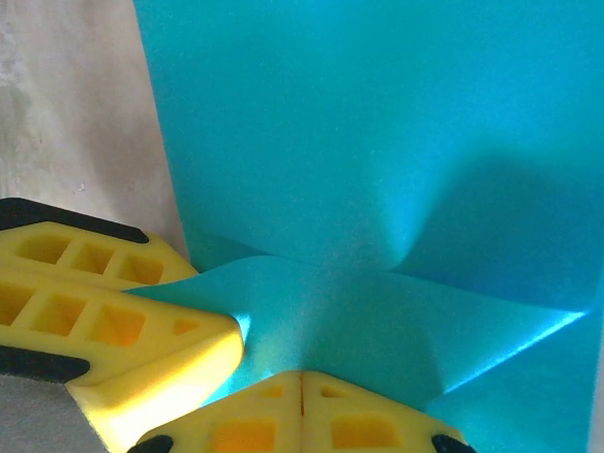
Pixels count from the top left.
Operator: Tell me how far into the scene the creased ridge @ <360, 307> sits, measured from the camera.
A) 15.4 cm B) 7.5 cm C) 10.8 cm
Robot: B
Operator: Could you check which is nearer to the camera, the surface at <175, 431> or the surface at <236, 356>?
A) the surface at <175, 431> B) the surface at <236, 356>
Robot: A
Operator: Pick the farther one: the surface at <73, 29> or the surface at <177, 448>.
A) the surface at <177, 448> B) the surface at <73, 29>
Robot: B
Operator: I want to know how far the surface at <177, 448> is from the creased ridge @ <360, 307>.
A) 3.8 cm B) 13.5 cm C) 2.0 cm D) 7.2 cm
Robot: A
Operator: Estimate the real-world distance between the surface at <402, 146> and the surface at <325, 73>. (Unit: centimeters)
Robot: 2.0 cm
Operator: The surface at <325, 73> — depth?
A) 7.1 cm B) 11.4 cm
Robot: A
